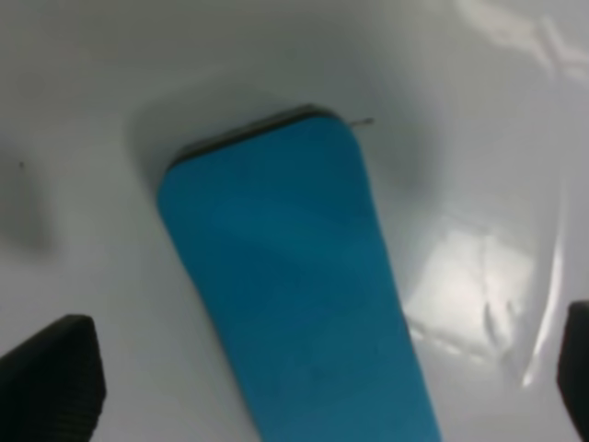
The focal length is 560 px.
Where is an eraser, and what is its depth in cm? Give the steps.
Pixel: (294, 277)
Edge pixels: (212, 320), (390, 269)
Size in pixels = sqrt((390 - 212)^2 + (320 - 269)^2) = 185 px
Real size: about 4.8 cm
Distance from the camera = focal length * real size / size in pixels = 560 * 4.8 / 185 = 14.5 cm
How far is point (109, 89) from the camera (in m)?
0.13
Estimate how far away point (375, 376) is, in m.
0.16
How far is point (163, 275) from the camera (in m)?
0.15
